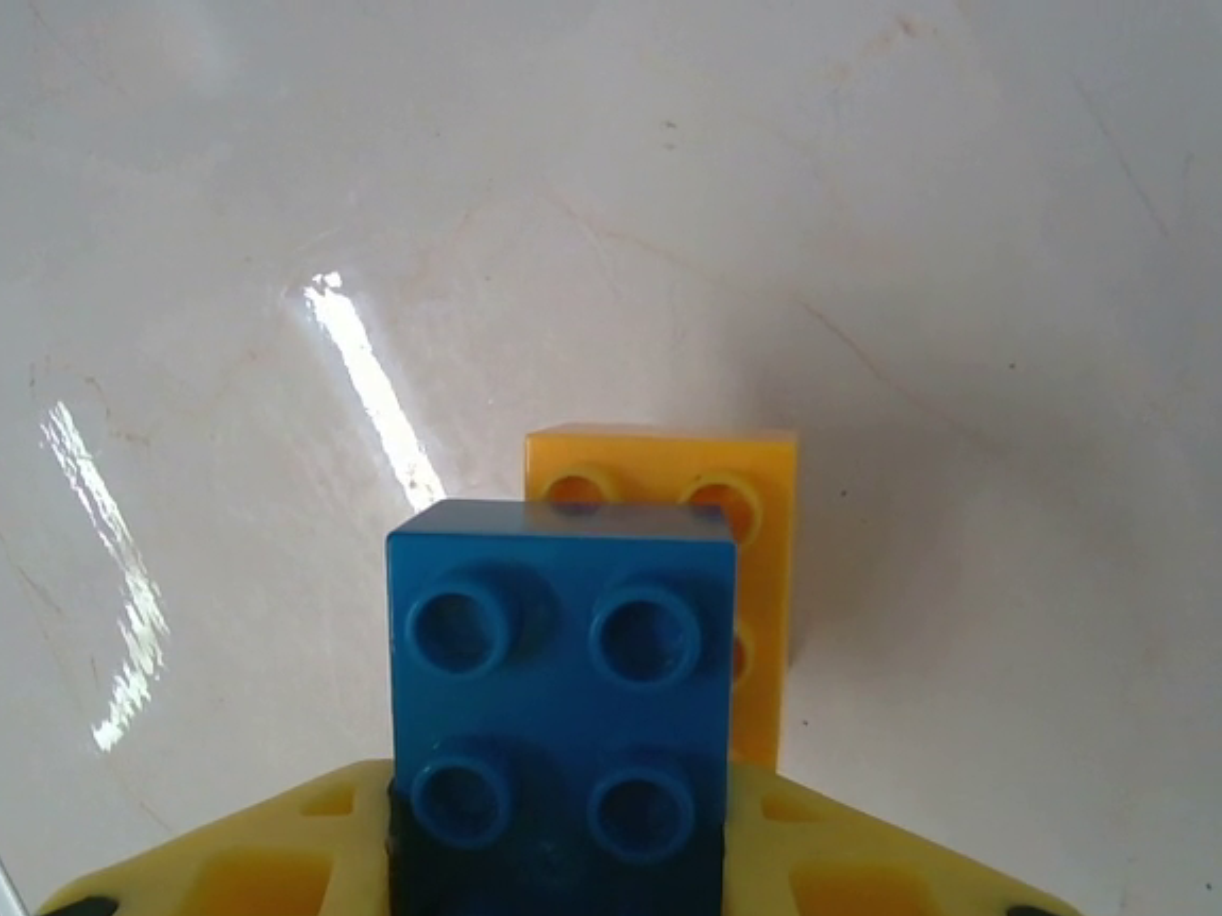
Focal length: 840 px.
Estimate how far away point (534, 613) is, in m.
0.073
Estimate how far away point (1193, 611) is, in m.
0.131
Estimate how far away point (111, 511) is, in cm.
19.5
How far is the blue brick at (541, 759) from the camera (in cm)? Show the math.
True size ~ 3.0 cm
Edge pixels: (396, 759), (725, 759)
Size in pixels = 725 - 396 = 329 px
Depth = focal length * true size / size in pixels = 840 * 3.0 / 329 = 7.7 cm
